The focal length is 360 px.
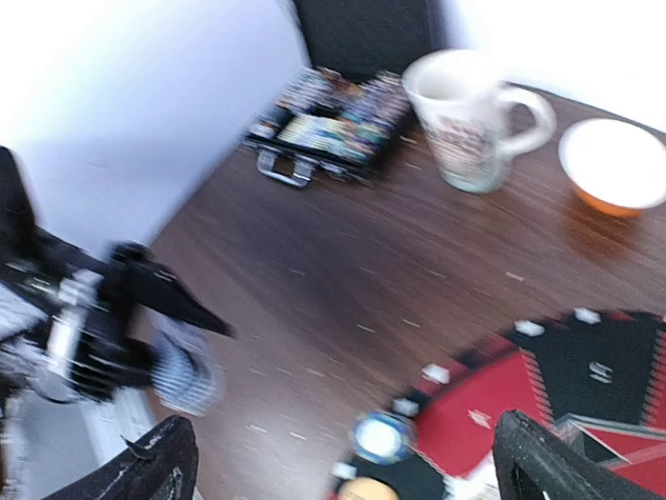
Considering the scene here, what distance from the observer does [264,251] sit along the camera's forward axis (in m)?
0.486

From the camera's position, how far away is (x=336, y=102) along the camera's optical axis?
57.0cm

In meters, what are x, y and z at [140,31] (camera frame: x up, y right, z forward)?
(0.401, -0.357, 0.507)

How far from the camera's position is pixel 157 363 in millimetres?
223

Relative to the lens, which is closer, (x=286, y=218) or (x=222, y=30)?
(x=286, y=218)

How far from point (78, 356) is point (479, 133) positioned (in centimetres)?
34.5

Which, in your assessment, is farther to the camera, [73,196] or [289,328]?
[73,196]

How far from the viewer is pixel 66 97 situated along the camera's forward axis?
479 millimetres

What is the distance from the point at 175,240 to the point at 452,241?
0.479 m

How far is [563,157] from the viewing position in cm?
35.6

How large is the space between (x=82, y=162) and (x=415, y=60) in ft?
2.034

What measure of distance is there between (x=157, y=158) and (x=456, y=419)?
67.2cm

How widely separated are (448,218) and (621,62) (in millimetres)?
309

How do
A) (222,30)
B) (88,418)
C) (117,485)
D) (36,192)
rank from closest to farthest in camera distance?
(117,485)
(88,418)
(36,192)
(222,30)

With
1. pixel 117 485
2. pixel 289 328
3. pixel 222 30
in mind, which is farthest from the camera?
pixel 222 30

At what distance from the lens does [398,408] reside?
0.985ft

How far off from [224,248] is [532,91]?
52.2 cm

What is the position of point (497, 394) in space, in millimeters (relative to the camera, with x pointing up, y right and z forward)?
(-124, 141, 268)

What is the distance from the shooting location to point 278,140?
556 mm

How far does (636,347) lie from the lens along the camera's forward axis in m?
0.225

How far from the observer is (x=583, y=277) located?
0.928 feet

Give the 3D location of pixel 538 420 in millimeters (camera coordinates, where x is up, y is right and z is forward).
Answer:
(-142, 170, 240)

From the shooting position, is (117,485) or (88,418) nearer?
(117,485)
